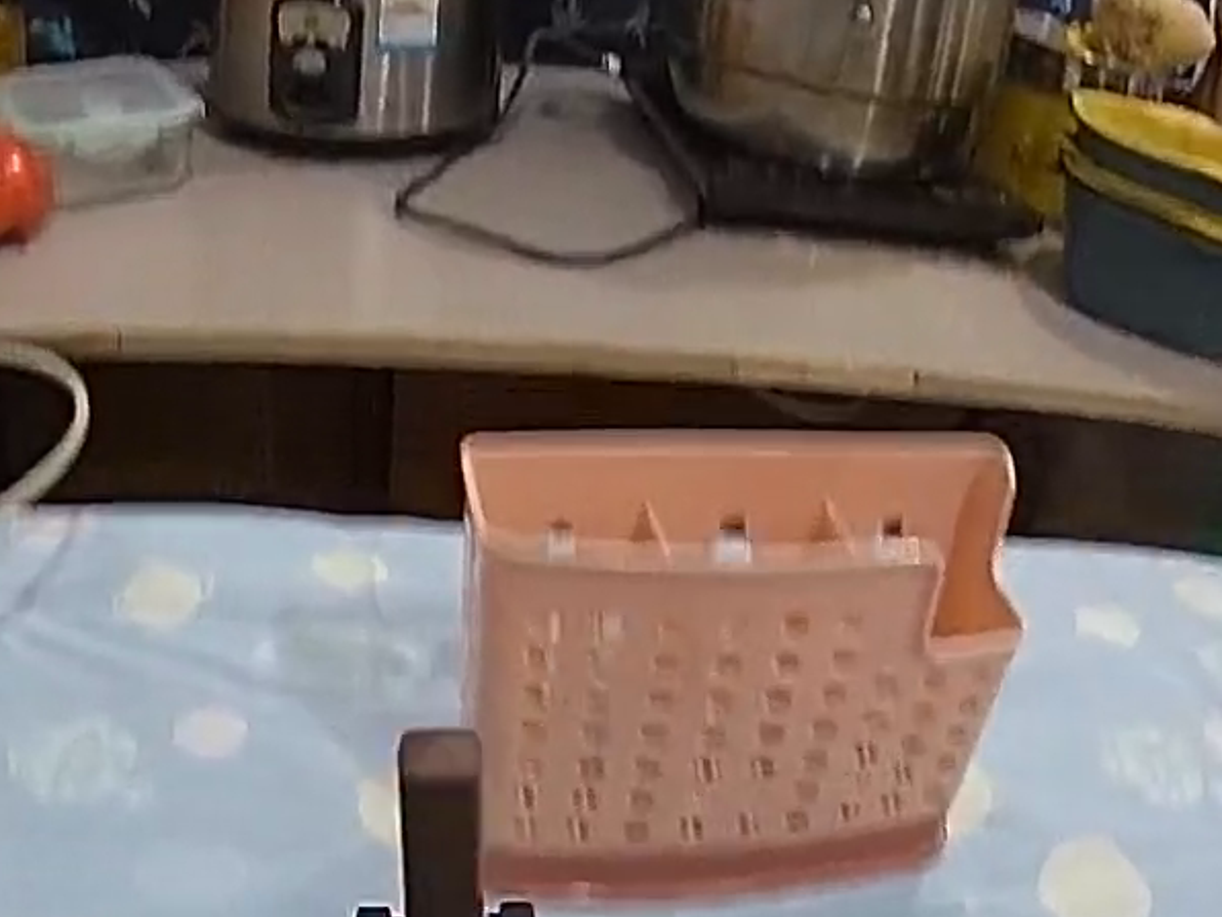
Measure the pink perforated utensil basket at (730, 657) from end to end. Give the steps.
True span: about 15.8 cm
Edge pixels: (741, 437), (741, 889)
Span in the image = 889 - 437 = 452 px
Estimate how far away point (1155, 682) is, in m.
0.54
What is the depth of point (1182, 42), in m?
0.87
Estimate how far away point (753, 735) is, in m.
0.39
